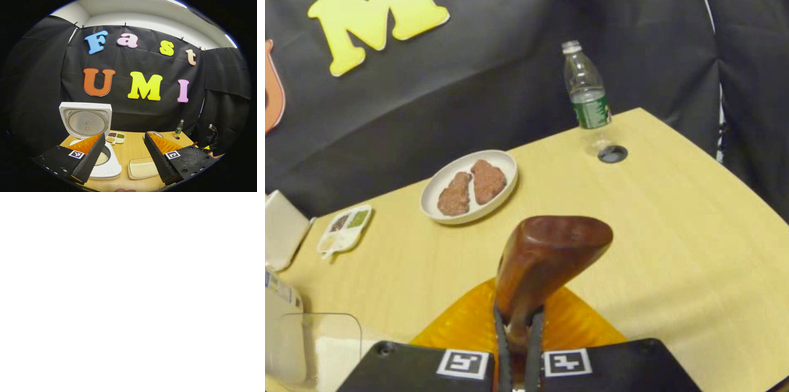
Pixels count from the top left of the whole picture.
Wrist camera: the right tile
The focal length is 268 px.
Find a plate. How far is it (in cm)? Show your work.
Pixel: (469, 190)
Opposite edges: (422, 212), (516, 165)
Apparent size = √((516 − 422)² + (212 − 165)²) = 105 px
Physical size ≈ 20.5 cm
Depth = focal length × physical size / apparent size = 268 × 20.5 / 105 = 52.3 cm
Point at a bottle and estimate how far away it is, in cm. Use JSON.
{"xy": [586, 89], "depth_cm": 38.9}
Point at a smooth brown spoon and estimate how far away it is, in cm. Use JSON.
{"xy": [545, 260], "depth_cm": 7.5}
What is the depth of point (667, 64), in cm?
60.9
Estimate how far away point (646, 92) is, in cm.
65.3
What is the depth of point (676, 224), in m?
0.28
